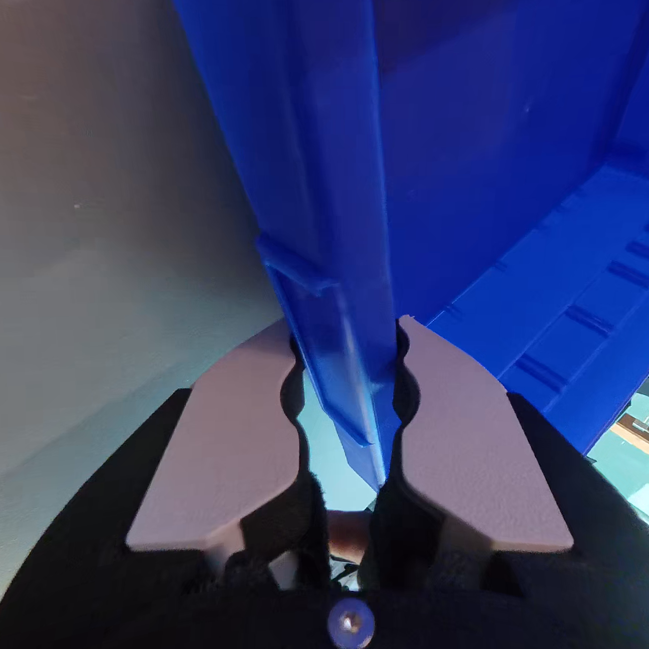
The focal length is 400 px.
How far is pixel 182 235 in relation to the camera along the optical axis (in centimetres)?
10.8

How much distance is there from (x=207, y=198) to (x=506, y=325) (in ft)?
0.57

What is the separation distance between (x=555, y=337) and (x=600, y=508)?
16.2 centimetres

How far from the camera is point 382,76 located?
0.400ft

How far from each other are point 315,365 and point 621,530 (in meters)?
0.08

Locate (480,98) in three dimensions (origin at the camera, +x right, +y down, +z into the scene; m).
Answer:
(0.061, -0.087, 0.157)

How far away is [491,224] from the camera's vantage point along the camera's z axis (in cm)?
21.4

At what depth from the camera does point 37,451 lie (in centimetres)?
11.2

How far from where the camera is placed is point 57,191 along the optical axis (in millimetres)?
86

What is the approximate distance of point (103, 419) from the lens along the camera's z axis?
12.1cm

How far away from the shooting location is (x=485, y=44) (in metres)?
0.14

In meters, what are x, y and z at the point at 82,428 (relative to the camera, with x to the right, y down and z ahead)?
(-0.068, 0.030, 0.118)

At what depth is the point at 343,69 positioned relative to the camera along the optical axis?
55 mm

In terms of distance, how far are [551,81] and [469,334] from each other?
0.12 m

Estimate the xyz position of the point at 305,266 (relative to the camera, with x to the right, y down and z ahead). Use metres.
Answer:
(-0.003, -0.011, 0.080)

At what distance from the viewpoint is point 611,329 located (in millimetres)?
203
